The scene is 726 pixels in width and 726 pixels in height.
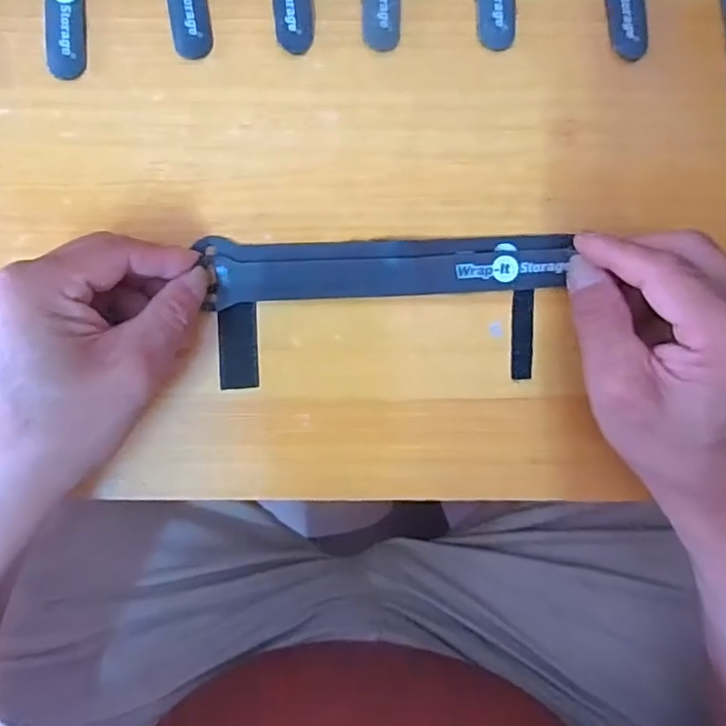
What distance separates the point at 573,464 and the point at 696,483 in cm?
5.9

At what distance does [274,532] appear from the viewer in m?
0.421

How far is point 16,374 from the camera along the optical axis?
202 millimetres

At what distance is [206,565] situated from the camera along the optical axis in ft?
1.298

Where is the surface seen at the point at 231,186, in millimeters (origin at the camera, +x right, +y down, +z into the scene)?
(-67, -89, 268)

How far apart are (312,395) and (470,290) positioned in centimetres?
9.5

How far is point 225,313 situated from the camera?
276 millimetres

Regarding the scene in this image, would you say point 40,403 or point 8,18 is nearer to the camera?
point 40,403

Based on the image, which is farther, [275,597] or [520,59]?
[275,597]

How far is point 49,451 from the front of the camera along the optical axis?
0.211m

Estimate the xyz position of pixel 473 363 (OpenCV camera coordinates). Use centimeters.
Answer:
(5.4, -0.3, 29.7)

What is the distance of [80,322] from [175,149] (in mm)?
103

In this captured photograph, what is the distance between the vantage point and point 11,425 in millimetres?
205

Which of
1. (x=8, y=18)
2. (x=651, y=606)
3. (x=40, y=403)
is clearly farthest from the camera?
(x=651, y=606)

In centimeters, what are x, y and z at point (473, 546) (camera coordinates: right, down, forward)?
(7.3, 12.1, 43.5)

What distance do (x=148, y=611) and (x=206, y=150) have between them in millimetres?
283

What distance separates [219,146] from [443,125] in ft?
0.373

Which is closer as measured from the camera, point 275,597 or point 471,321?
point 471,321

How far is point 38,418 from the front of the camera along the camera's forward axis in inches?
8.14

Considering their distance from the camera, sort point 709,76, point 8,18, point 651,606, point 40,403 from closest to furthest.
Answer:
point 40,403 → point 8,18 → point 709,76 → point 651,606

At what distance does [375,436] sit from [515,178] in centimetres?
14.9

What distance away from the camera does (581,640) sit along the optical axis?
41.5cm

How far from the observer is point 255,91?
0.258m
